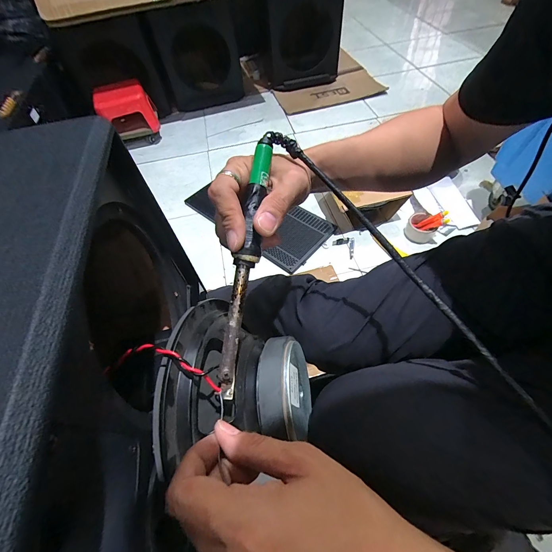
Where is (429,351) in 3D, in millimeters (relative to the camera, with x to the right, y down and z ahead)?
(173, 85, 316)

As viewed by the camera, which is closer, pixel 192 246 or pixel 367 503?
pixel 367 503

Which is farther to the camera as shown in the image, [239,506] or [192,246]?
[192,246]

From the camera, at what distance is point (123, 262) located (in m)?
0.36

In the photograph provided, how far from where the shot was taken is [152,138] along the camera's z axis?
135.7cm

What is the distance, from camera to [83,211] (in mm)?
174

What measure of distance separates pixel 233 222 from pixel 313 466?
0.17m

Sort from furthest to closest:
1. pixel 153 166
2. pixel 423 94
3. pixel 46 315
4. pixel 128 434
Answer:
1. pixel 423 94
2. pixel 153 166
3. pixel 128 434
4. pixel 46 315

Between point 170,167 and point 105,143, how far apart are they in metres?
1.15

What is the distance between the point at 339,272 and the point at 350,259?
62 millimetres

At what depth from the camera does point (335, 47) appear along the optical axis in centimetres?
159.3

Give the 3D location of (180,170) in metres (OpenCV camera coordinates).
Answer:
(-0.422, -0.468, 1.243)

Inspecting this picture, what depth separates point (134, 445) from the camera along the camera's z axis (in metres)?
0.20

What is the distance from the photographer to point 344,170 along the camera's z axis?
331 mm

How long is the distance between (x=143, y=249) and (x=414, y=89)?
68.37 inches

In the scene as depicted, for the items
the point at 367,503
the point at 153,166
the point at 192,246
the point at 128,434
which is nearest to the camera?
the point at 367,503

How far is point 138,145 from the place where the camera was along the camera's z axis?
1333 millimetres

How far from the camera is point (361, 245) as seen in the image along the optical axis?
2.958 feet

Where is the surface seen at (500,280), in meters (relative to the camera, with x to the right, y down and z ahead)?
(0.267, 0.005, 0.335)

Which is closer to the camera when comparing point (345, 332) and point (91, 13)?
point (345, 332)

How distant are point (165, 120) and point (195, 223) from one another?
800mm

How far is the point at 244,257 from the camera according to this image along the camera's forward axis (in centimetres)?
22.8

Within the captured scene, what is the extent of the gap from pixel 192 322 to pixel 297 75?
5.879ft
